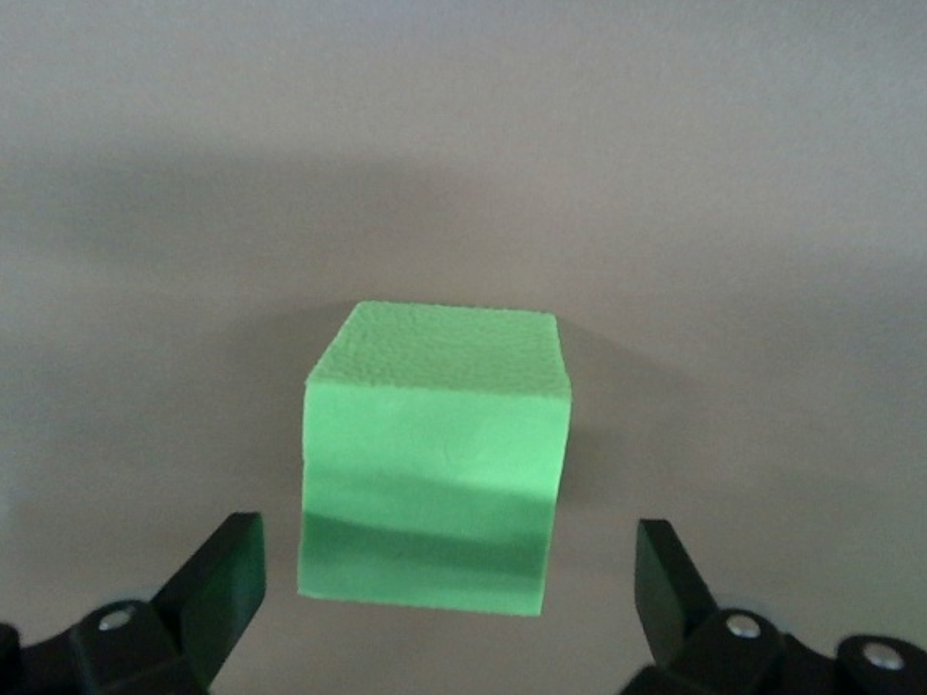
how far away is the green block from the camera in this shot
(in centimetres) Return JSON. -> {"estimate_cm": 13.4}
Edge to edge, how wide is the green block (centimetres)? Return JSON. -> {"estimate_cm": 5.5}
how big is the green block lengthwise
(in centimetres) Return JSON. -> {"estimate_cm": 7.8}
